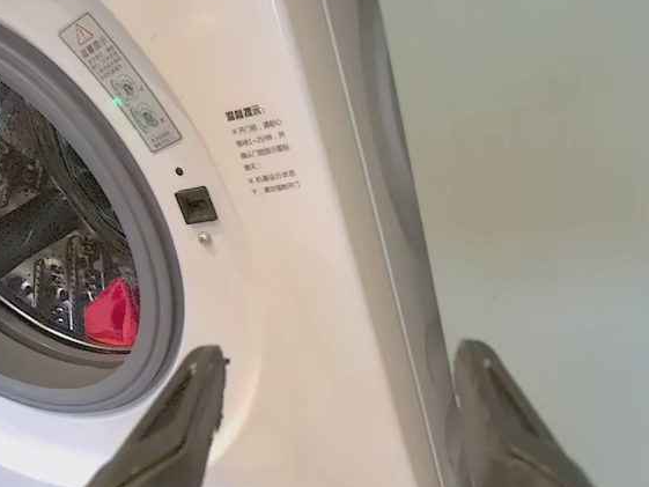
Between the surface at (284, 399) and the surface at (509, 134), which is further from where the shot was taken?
surface at (284, 399)
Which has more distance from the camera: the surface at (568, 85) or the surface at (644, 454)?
surface at (644, 454)
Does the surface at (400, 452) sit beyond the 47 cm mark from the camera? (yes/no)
no
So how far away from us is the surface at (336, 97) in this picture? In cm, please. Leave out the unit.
28.0
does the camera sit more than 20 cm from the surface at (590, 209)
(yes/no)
yes
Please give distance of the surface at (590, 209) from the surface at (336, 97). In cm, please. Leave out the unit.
13.5
